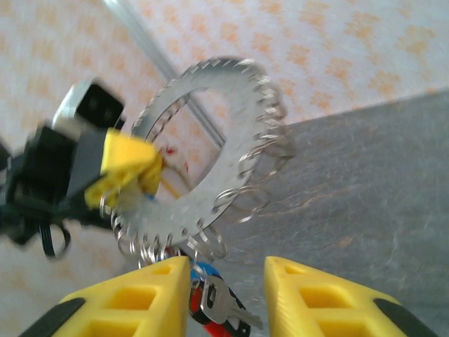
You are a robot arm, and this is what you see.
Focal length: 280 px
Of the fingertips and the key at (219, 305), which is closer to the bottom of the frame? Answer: the key at (219, 305)
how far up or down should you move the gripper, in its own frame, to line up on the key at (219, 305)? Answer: down by 75 millimetres
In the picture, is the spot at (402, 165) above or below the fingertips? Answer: above
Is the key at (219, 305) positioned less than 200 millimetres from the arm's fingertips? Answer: yes
